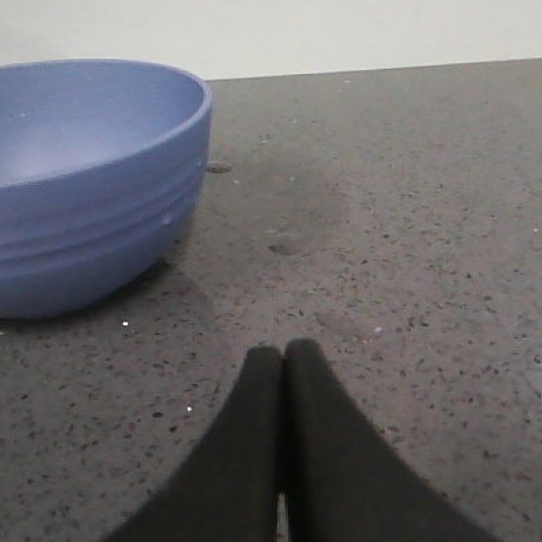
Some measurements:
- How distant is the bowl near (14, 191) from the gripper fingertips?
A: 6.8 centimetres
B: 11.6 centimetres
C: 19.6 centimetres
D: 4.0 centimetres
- B
